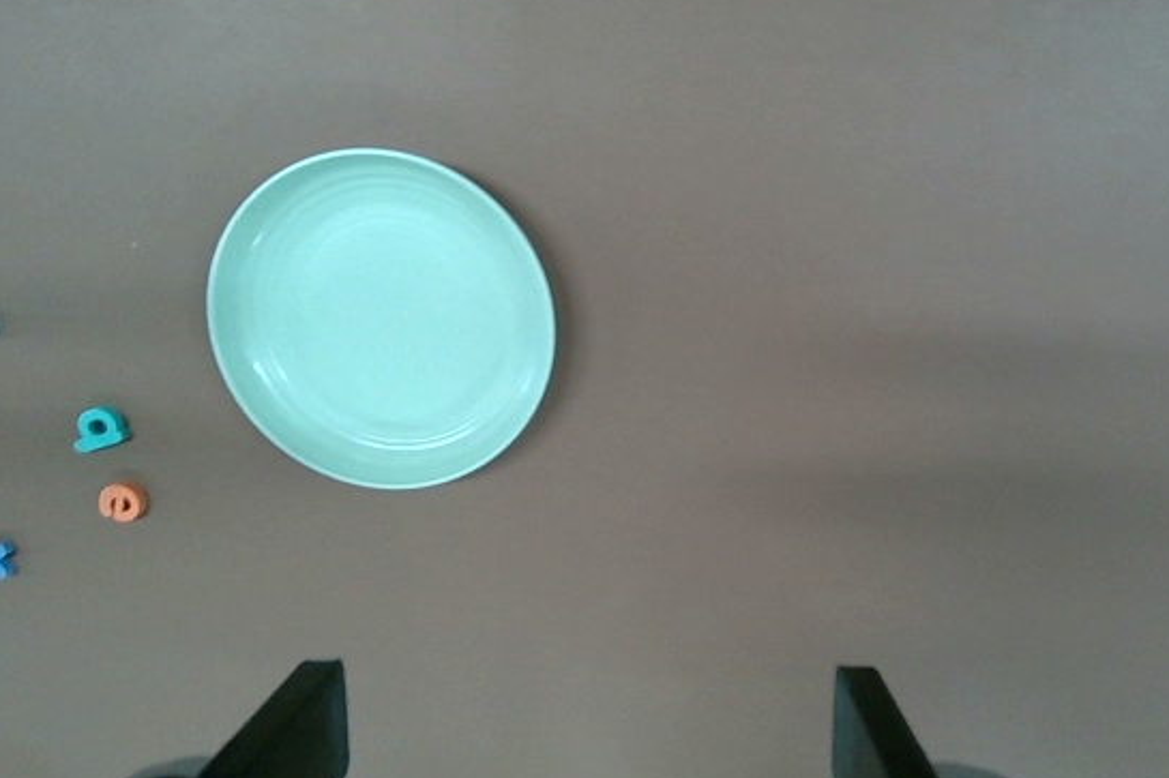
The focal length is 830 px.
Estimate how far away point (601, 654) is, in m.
0.559
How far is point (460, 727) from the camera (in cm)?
57.7
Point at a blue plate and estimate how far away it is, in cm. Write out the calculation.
Location: (382, 331)
Endpoints: (209, 318), (552, 318)
Span in pixels = 552 − 209 = 343 px
Actual span ≈ 19.8 cm
Depth = focal length × actual span / span in pixels = 830 × 19.8 / 343 = 47.9 cm
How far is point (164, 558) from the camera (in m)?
0.546
